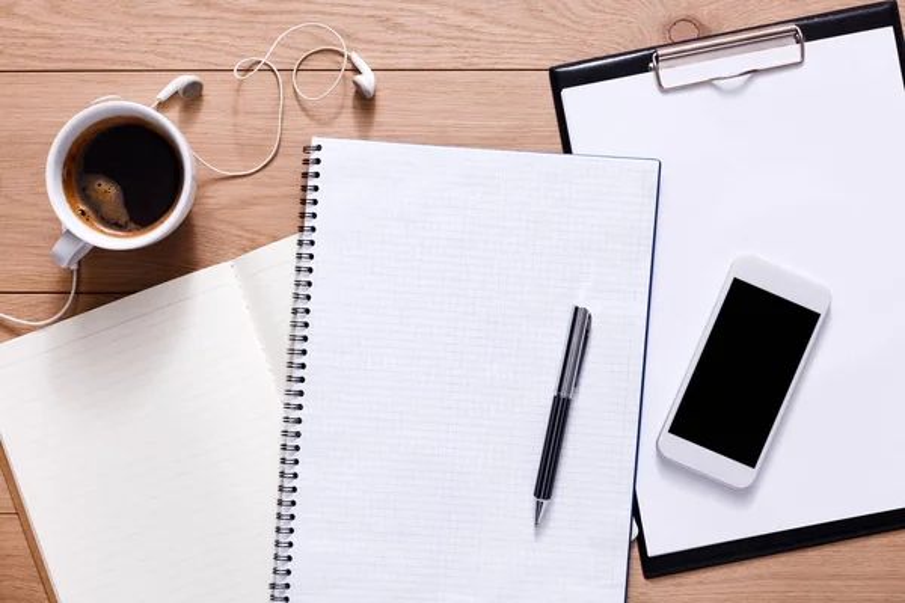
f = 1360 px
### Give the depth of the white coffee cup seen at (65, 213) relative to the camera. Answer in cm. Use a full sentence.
Along the camera's viewing axis, the white coffee cup seen at (65, 213) is 79.2 centimetres out.

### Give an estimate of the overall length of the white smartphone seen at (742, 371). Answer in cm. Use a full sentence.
The estimated length of the white smartphone seen at (742, 371) is 13.3 centimetres.

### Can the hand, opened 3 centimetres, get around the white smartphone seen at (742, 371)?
No.

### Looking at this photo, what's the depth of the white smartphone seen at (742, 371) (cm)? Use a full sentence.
The scene depth at the white smartphone seen at (742, 371) is 83.1 centimetres.

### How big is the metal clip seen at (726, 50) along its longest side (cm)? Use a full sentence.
A ruler laid along the metal clip seen at (726, 50) would read about 9.5 centimetres.

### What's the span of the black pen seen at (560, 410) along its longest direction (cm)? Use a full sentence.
Based on the photo, the length of the black pen seen at (560, 410) is estimated at 13.3 centimetres.

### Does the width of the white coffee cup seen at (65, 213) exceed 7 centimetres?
Yes.

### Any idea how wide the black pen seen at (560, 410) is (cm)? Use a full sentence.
The black pen seen at (560, 410) is roughly 1.0 centimetres across.

